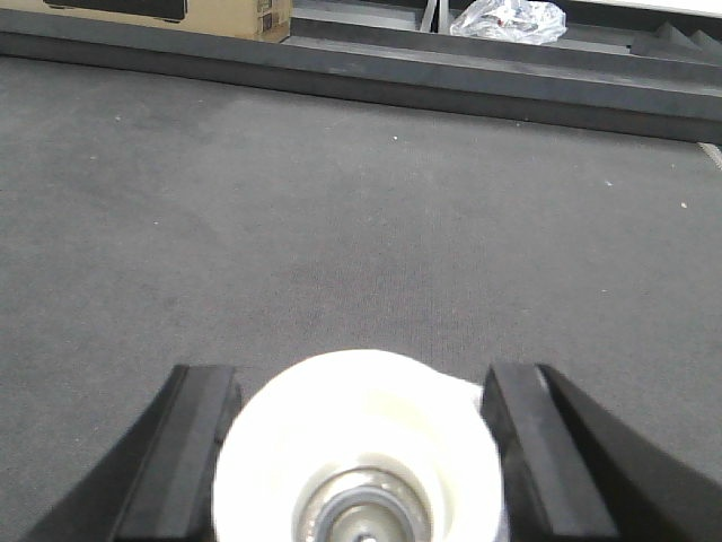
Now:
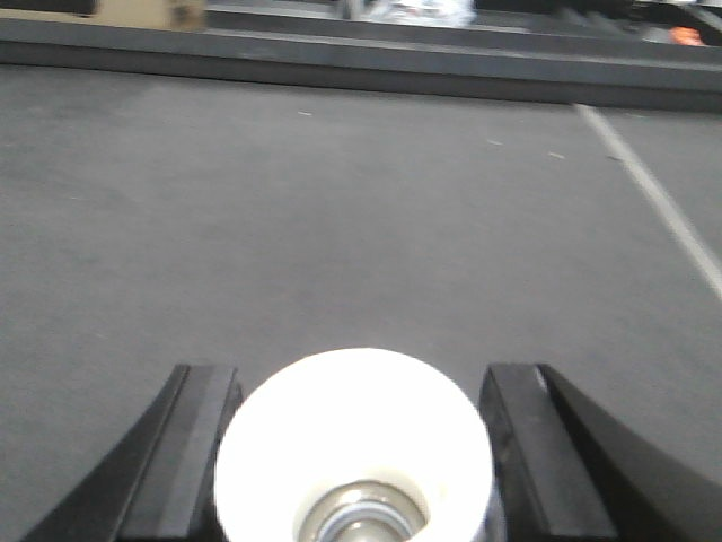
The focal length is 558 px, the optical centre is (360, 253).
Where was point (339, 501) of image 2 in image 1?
moved
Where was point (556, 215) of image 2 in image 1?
[686, 278]
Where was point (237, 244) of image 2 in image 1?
[322, 289]
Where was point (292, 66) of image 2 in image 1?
[383, 83]
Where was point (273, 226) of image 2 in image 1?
[361, 269]
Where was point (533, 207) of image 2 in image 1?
[657, 266]
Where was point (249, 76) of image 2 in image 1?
[337, 92]
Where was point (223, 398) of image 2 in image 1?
on the gripper
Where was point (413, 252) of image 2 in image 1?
[519, 314]
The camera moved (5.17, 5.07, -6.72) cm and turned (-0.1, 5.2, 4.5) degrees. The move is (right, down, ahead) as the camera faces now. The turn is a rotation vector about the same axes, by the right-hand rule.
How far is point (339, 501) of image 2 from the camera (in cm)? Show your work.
In image 1: it moved, so can't triangulate
Depth by eye ≈ 11.8 cm
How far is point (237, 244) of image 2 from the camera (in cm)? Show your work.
In image 1: (322, 289)
Lens distortion: small
Corrected for the turn = (322, 289) rotated by (0.1, -5.2, -4.5) degrees = (274, 293)
Shift in y = 293 - 244 = 49 px
Pixels from centre = 293 - 253 = 40 px
Depth = (focal length * move down - pixels from centre * move ahead) / shift = (558 * 5.07 - 40 * (-6.72)) / 49 = (2829.06 - (-268.8)) / 49 = 3097.86 / 49 = 63.2 cm
